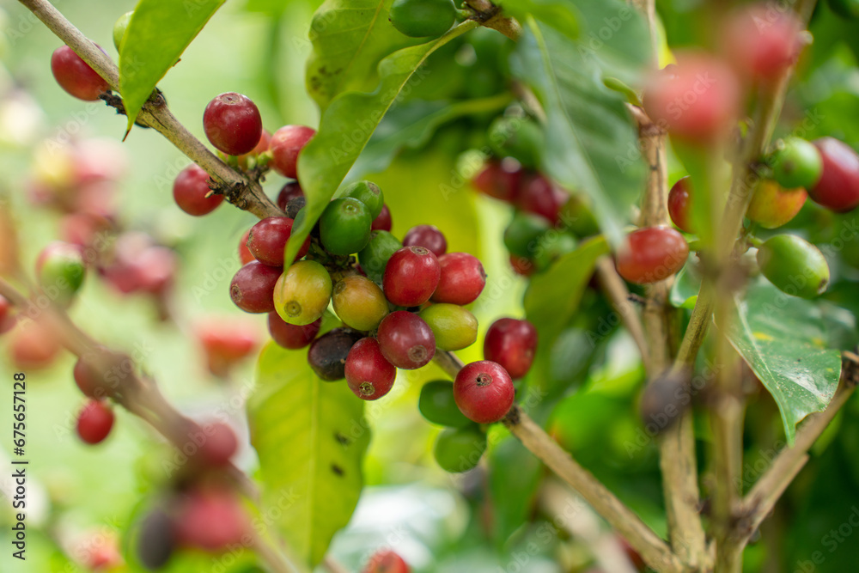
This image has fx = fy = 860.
What gripper opening do I need for the coffee cherry at pixel (697, 108)? Tell me briefly. Roughly 1.3 cm.
Does the green coffee cherry at pixel (794, 265) fit in 3 cm of space side to side? yes
the depth at the green coffee cherry at pixel (794, 265)? Tell me briefly. Depth: 19.6 cm.
Next: overall length of the green coffee cherry at pixel (794, 265). Tell me briefly. It's about 1.8 cm long.
